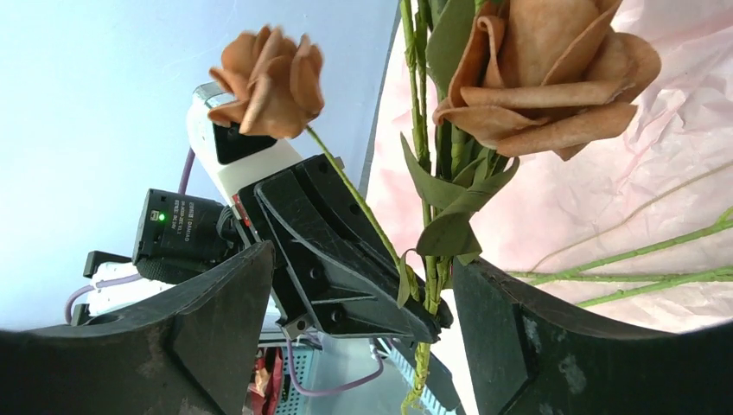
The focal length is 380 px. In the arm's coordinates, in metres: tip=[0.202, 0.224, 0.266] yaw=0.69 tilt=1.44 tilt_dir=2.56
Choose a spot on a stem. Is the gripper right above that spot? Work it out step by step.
Stem: pixel (357, 199)
Spot straight below the gripper: (701, 291)
Offset right in the image ≈ -0.055 m
Offset up in the image ≈ 0.047 m
Image right, in the arm's axes = (cos(yaw), sin(yaw)) = (cos(0.69), sin(0.69)) = (0.771, 0.637)
Image up, in the arm's axes = (-sin(yaw), cos(yaw)) = (-0.637, 0.771)
Move = offset right * image right + offset up * image up = -0.055 * (0.771, 0.637) + 0.047 * (-0.637, 0.771) = (-0.072, 0.001) m
New position = tip + move = (0.202, 0.224) + (-0.072, 0.001) = (0.130, 0.225) m
Distance to move = sqrt((-0.072)^2 + 0.001^2) = 0.072 m
Lined up (within 0.02 m)? 0.072 >= 0.02, so no
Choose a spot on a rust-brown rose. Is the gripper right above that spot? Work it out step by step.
Rust-brown rose: pixel (553, 73)
Spot straight below the gripper: (701, 291)
Offset right in the image ≈ 0.093 m, after correcting for the viewing angle (in raw pixels, the point is left of the landing spot)
Offset up in the image ≈ 0.018 m
Image right, in the arm's axes = (cos(yaw), sin(yaw)) = (cos(0.69), sin(0.69)) = (0.771, 0.637)
Image up, in the arm's axes = (-sin(yaw), cos(yaw)) = (-0.637, 0.771)
Move = offset right * image right + offset up * image up = 0.093 * (0.771, 0.637) + 0.018 * (-0.637, 0.771) = (0.060, 0.073) m
New position = tip + move = (0.202, 0.224) + (0.060, 0.073) = (0.262, 0.297) m
Distance to move = sqrt(0.060^2 + 0.073^2) = 0.094 m
Lined up (within 0.02 m)? 0.094 >= 0.02, so no
